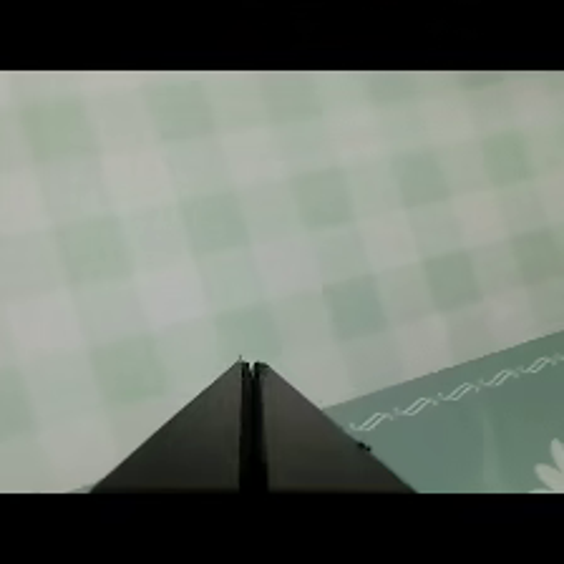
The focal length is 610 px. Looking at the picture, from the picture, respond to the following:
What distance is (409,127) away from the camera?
44.0 cm

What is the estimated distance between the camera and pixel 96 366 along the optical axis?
360 mm

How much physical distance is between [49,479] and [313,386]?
170 millimetres

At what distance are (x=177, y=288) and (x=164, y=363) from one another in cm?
4.8

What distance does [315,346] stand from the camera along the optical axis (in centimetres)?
40.0

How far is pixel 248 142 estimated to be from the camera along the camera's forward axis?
1.326 ft

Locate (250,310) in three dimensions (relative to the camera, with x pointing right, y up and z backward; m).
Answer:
(-0.008, -0.012, -0.391)

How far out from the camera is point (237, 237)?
39.5 centimetres

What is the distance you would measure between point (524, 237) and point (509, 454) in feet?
0.525

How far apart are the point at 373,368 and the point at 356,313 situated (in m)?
0.039

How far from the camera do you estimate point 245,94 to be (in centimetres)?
40.8

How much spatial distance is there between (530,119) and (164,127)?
28.4cm

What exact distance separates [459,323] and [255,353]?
15.3 cm

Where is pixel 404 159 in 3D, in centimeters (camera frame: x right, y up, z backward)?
(10.2, 9.5, -43.6)

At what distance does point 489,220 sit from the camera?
0.449 meters

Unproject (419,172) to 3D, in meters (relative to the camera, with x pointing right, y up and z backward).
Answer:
(0.113, 0.087, -0.438)

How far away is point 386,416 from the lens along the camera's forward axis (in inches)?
16.08

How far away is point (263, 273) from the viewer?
39.6 cm
